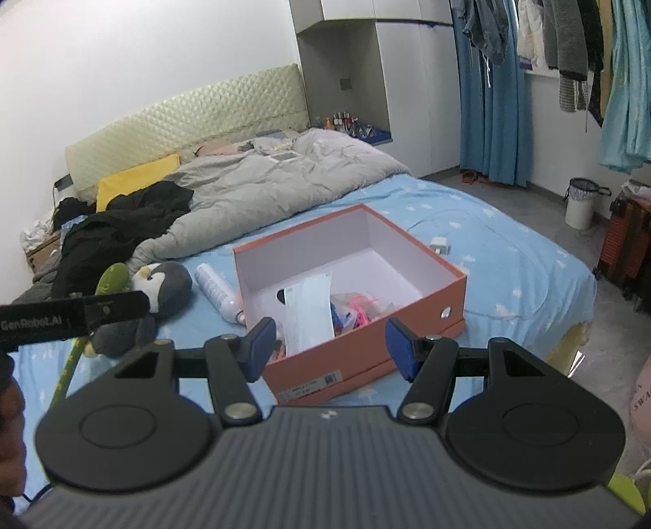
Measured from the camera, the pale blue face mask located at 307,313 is 438 mm away.
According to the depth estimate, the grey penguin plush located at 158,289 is 579 mm from the camera.
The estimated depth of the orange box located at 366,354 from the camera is 382 mm.
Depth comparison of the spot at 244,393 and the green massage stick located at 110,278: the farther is the green massage stick located at 110,278.
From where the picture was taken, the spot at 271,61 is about 1851 mm away.
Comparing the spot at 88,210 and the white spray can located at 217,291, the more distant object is the spot at 88,210.
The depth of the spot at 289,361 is 338 mm.
